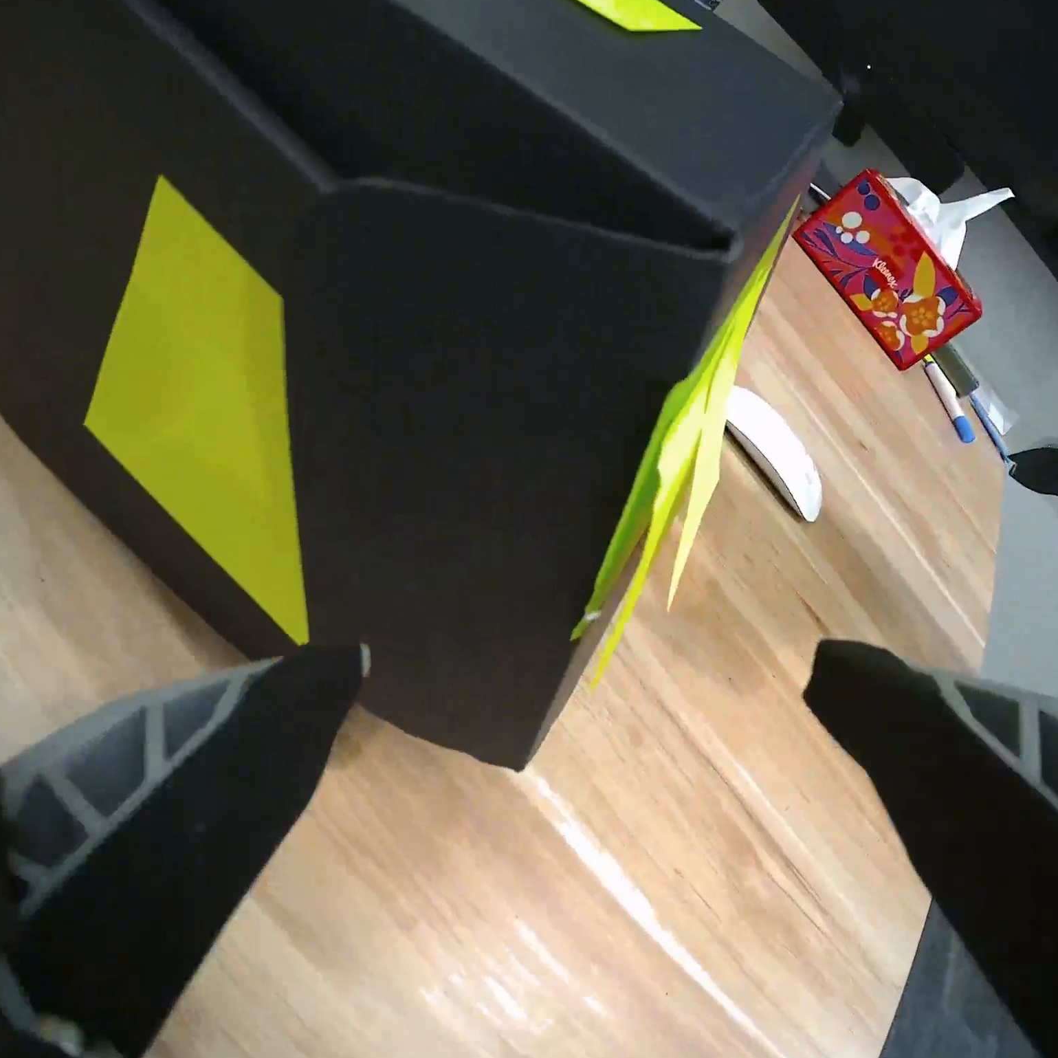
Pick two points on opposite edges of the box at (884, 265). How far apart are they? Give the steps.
Real size ~ 22.3 cm
Edges: (832, 200), (945, 342)
Size in pixels = sqrt((945 - 832)**2 + (342 - 200)**2) = 181 px
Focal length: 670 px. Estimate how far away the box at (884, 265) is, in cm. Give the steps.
Distance from the camera = focal length * real size / size in pixels = 670 * 22.3 / 181 = 82.5 cm
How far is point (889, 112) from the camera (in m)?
1.01
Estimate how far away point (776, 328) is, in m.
0.63
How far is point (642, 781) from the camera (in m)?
0.27
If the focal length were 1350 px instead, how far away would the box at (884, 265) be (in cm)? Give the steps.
Distance from the camera = focal length * real size / size in pixels = 1350 * 22.3 / 181 = 166.3 cm
